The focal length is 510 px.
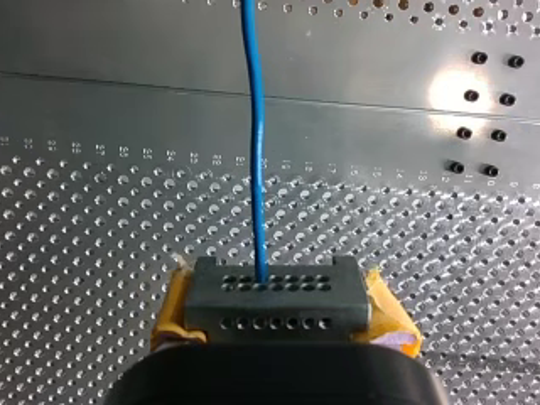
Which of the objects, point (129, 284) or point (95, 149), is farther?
point (129, 284)

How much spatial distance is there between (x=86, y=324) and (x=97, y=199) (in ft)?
0.412

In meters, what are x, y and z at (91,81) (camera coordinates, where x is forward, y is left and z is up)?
(0.421, 0.146, 0.099)

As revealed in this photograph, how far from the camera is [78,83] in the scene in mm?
421

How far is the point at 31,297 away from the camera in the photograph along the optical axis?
0.475 m

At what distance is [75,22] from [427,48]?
28.2 cm

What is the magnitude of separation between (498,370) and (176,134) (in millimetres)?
385

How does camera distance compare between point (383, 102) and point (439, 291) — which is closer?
point (383, 102)

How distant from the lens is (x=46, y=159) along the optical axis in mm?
438

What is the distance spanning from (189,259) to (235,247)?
0.143 ft

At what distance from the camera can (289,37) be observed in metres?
0.412

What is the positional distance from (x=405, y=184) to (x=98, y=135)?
268 mm

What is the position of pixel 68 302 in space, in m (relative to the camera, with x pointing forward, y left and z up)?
(0.476, 0.190, -0.094)

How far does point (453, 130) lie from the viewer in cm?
43.4

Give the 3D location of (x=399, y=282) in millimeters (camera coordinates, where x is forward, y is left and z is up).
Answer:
(473, -120, -75)

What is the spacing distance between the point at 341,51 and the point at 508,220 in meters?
0.212

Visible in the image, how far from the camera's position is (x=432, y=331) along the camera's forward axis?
48.9cm

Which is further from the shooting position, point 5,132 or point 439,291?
point 439,291

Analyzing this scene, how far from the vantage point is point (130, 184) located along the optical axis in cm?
44.5

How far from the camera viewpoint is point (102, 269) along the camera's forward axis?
0.467 m

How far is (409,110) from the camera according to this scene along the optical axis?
430 millimetres
